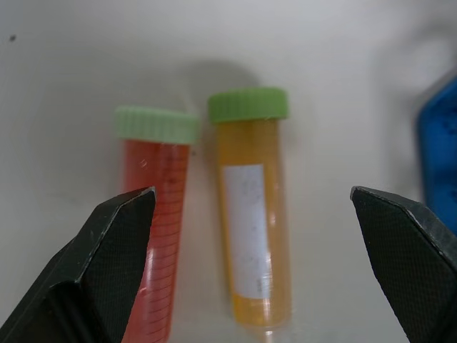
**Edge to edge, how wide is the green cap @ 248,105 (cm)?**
1.3 centimetres.

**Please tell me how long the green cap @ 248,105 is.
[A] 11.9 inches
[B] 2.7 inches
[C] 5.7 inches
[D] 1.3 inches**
[D]

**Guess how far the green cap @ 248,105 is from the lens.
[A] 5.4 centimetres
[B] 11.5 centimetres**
[B]

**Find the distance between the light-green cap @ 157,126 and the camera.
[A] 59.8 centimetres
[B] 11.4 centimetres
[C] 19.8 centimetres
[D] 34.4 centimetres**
[B]

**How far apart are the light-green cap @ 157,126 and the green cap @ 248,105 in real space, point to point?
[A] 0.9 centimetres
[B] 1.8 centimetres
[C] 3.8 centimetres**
[C]

